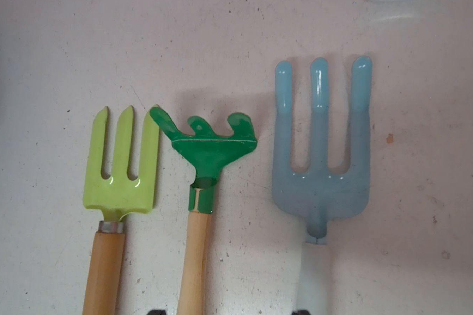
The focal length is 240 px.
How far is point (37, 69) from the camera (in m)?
0.248
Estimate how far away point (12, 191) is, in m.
0.241
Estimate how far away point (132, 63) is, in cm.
22.1
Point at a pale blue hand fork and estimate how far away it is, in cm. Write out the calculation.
Position in the image: (318, 195)
Endpoints: (272, 195), (368, 196)
Span in pixels = √((368 − 272)² + (196 − 195)²) = 96 px
Real span ≈ 6.3 cm
Distance from the camera = focal length × real span / span in pixels = 240 × 6.3 / 96 = 15.8 cm
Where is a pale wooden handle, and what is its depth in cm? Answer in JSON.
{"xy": [109, 242], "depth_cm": 19.0}
